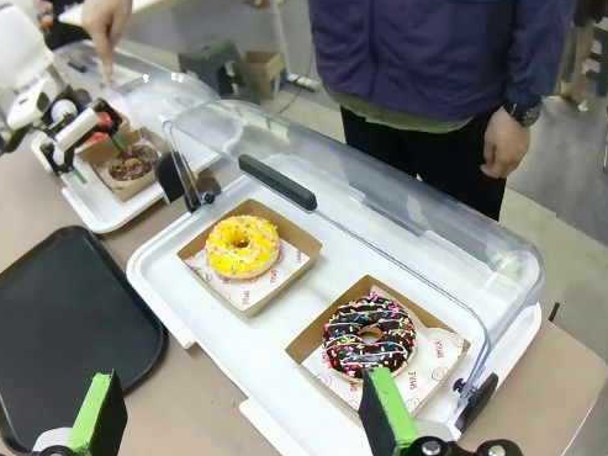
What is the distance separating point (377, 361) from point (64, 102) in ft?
1.842

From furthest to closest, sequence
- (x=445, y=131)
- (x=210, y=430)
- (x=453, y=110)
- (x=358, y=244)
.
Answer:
1. (x=445, y=131)
2. (x=453, y=110)
3. (x=358, y=244)
4. (x=210, y=430)

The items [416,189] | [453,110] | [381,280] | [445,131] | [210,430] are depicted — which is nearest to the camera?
[416,189]

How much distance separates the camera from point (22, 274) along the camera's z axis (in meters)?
0.622

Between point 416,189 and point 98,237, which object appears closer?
point 416,189

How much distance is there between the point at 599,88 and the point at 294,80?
6.310 feet

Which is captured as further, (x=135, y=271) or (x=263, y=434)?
(x=135, y=271)

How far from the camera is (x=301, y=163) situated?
42.6cm

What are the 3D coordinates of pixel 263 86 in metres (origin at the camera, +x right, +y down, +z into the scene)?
(-0.240, -0.862, 2.625)

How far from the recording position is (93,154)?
0.790 m

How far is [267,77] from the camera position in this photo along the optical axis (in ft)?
8.435

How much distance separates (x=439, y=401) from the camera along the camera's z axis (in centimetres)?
40.3

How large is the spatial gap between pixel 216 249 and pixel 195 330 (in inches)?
4.18

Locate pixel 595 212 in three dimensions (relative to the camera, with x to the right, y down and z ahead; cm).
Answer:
(122.3, -7.1, 159.6)

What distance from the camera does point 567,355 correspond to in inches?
16.39

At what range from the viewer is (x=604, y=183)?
1698 millimetres

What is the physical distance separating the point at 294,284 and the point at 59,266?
0.377 metres

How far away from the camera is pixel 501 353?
411 mm

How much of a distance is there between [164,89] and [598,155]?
6.722 feet

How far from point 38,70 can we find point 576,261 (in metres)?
1.710

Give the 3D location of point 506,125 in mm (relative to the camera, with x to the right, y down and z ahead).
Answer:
(291, -147, 585)

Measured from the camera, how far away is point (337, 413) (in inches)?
16.40

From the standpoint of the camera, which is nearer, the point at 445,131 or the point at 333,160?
the point at 333,160
